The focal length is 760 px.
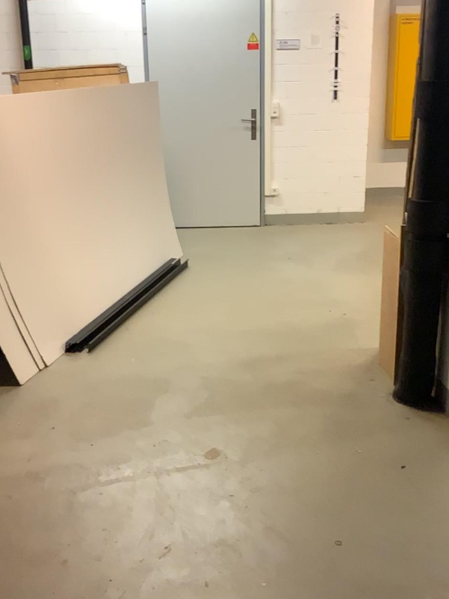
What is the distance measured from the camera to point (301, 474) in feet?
9.59

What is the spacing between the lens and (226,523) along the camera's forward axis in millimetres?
2616

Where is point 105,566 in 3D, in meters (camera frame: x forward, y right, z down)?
(2.41, -0.38, 0.85)

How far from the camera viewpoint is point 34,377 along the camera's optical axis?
390 centimetres

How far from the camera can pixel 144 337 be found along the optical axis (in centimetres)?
443

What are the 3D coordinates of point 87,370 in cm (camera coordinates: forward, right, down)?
(398, -71, 37)

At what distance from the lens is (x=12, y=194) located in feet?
13.6

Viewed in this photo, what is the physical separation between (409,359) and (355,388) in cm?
37

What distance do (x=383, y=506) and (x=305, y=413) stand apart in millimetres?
808

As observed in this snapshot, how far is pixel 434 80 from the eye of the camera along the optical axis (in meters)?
2.94

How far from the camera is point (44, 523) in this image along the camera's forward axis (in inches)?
104

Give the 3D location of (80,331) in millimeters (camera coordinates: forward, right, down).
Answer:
(4468, -841, 185)

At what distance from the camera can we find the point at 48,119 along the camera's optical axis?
4.60m

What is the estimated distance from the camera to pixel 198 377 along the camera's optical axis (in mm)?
3848
